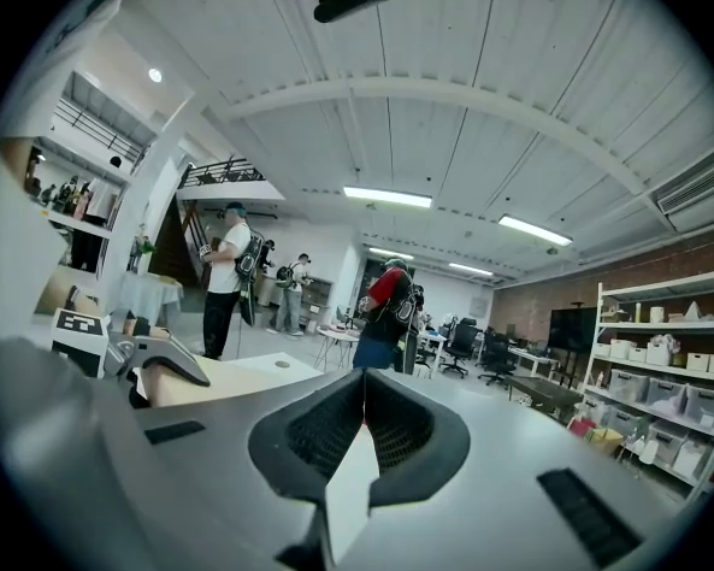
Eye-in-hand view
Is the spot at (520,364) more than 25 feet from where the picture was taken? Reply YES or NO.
NO
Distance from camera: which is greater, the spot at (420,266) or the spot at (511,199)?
the spot at (420,266)
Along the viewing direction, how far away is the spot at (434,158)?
6.4 feet
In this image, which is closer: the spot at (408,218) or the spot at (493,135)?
the spot at (493,135)
